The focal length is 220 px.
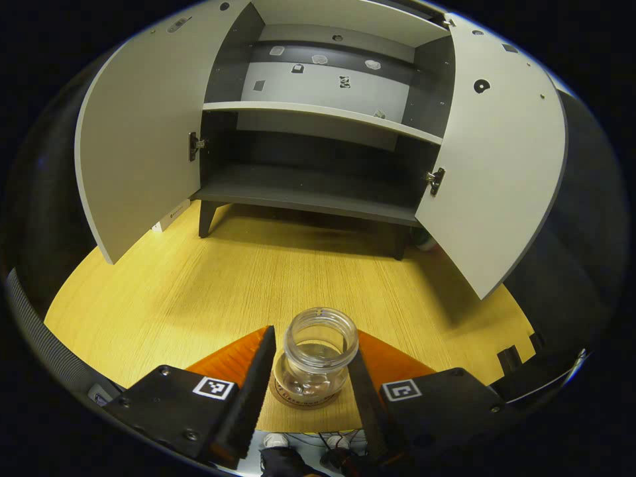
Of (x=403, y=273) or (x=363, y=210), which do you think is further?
(x=403, y=273)

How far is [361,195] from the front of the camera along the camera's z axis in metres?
0.431

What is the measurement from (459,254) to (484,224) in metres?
0.065

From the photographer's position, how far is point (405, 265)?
438mm

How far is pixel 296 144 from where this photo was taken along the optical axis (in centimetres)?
51.7

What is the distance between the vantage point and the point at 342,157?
54.3cm

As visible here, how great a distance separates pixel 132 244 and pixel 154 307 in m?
0.135

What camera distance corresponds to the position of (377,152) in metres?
0.538

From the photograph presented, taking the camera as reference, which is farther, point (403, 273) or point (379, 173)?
point (379, 173)

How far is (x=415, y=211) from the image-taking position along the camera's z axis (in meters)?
0.409

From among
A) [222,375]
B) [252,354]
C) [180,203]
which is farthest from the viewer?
[180,203]

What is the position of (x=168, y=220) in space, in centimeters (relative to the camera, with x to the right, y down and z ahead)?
(-35.1, -4.9, 40.8)

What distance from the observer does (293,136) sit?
1.655 feet

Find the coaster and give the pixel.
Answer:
[305,401]

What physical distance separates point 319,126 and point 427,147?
28.8cm

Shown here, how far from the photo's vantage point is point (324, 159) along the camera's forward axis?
54.6cm

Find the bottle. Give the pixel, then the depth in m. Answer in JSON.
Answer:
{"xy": [318, 362], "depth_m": 0.099}

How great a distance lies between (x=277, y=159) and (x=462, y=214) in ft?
1.560

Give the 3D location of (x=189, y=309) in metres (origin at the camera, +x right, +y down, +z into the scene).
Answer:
(-0.196, 0.121, 0.263)
